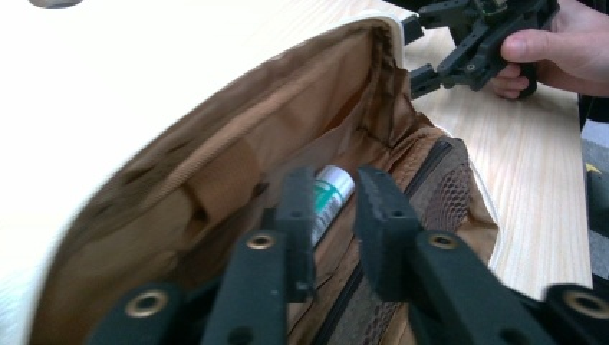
The spot at (163, 135) and the spot at (468, 49): how much farther off is the second one (cm)? Format: JSON -> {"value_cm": 16.6}
Need depth of the spot at (122, 235) from the camera. Report lengths in cm. Format: JSON -> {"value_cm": 8.2}
The spot at (124, 131) vs the spot at (217, 151), which is nearer the lens? Format: JSON -> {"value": "spot at (217, 151)"}
In this picture, how far from the camera is the spot at (477, 230) (cm)? Format: JSON -> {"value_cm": 18.0}
Could you work out the distance between the spot at (468, 49) and the spot at (217, 151) (cm)? Format: JSON -> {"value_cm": 24.1}
Length of the straight line joining the spot at (477, 230) and the spot at (122, 235) (cm)? Format: JSON -> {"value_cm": 17.9}
If I'm looking through this camera, how far away is the spot at (372, 224) (cm)? Format: JSON -> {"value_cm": 8.4}
